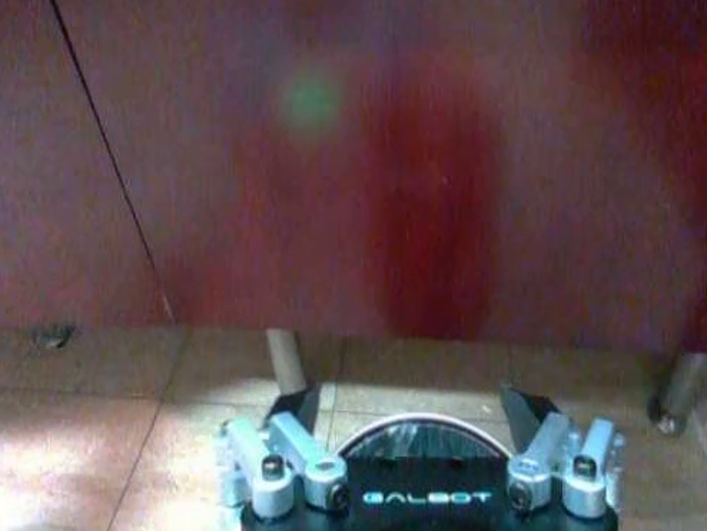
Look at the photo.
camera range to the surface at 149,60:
442 millimeters
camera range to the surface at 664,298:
493 millimeters
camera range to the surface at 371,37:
399 millimeters
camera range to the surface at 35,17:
437 millimeters
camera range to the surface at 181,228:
540 millimeters
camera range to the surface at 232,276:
568 millimeters
